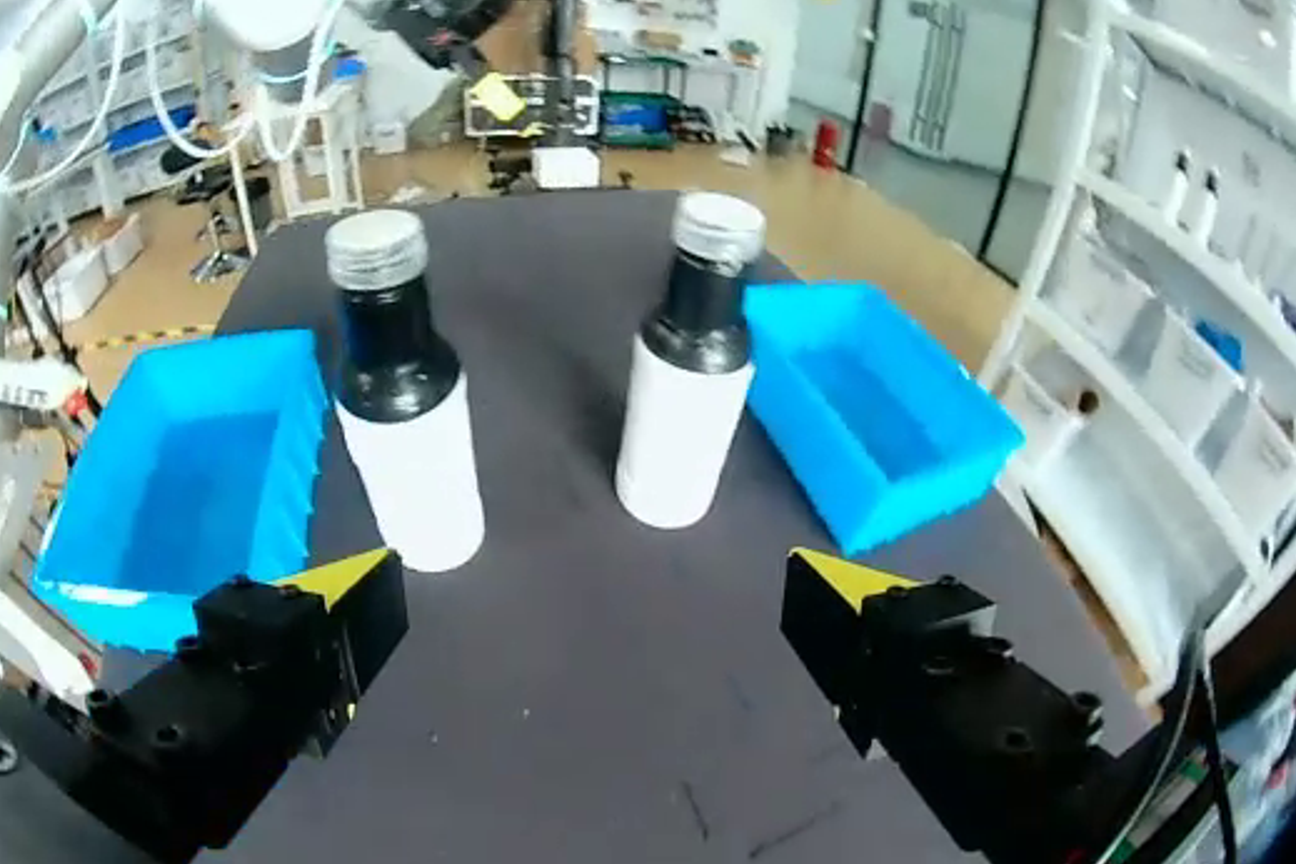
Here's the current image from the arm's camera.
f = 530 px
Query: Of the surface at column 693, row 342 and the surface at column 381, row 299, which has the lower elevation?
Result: It's the surface at column 693, row 342.
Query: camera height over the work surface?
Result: It's 11.0 inches up.
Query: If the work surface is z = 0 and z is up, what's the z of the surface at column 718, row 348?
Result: It's 5.3 inches up.
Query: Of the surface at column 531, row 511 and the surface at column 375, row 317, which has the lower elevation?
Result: The surface at column 531, row 511 is lower.
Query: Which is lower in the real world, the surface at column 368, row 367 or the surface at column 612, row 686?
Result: It's the surface at column 612, row 686.
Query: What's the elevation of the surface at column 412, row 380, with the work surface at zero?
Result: It's 5.4 inches up.
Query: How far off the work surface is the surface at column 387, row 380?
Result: It's 5.5 inches up.
